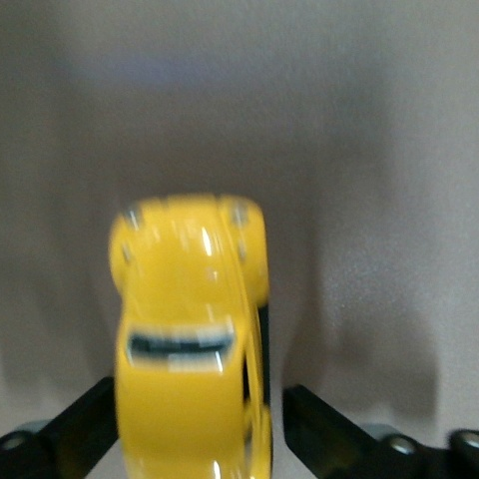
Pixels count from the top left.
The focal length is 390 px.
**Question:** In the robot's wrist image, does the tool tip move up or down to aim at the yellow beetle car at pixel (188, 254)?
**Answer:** up

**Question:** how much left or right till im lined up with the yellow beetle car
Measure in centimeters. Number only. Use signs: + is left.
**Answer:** 0.2

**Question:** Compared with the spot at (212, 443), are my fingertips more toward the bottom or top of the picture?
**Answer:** top

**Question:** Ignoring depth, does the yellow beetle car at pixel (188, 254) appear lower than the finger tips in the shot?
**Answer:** no

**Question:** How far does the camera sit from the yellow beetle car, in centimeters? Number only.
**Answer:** 10.4

